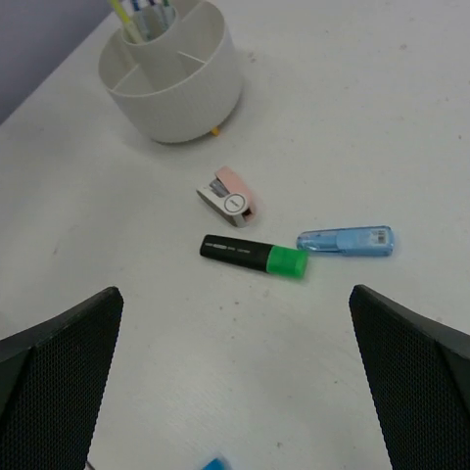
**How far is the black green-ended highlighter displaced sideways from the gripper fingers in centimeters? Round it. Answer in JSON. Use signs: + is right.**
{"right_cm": 2}

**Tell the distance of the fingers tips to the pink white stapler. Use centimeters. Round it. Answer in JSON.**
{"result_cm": 25}

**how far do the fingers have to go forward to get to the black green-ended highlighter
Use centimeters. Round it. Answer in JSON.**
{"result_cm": 13}

